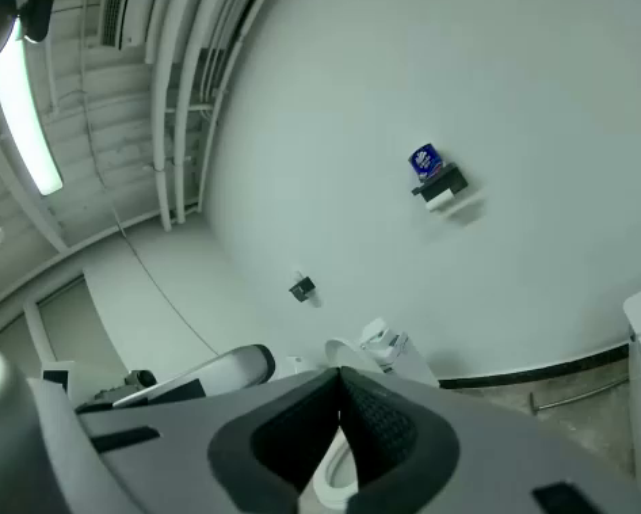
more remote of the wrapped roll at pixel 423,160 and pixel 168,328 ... pixel 168,328
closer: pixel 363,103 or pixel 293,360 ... pixel 363,103
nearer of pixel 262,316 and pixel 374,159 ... pixel 374,159
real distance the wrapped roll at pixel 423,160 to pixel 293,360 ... 168.8 centimetres
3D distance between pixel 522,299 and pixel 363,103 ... 102.0 centimetres
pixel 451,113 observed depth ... 53.4 centimetres
